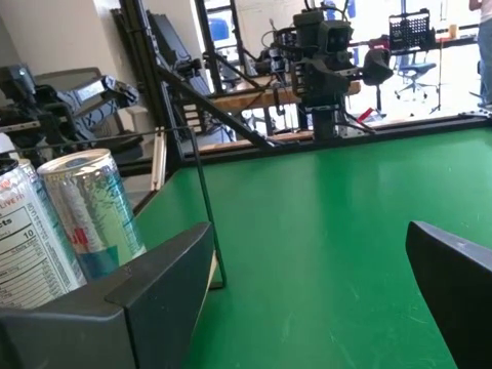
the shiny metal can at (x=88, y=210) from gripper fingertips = 24.2 centimeters
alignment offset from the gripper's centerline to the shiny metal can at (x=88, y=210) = left 17.7 centimeters, then down 6.1 centimeters
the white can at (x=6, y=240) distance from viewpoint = 18.3 centimeters
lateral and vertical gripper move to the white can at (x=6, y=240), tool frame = left 16.7 centimeters, then down 3.7 centimeters
